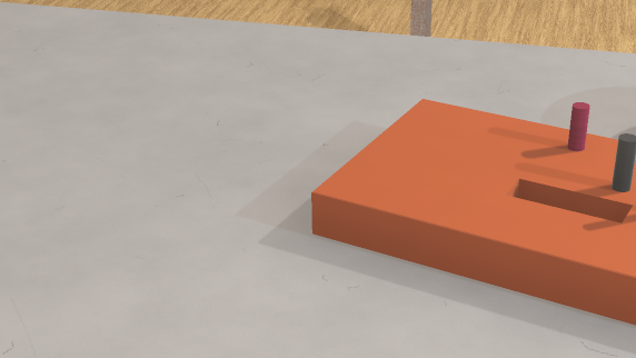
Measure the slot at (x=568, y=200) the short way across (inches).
0.8

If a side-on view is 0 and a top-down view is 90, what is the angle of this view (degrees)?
28

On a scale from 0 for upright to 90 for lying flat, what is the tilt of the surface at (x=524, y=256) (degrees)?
0

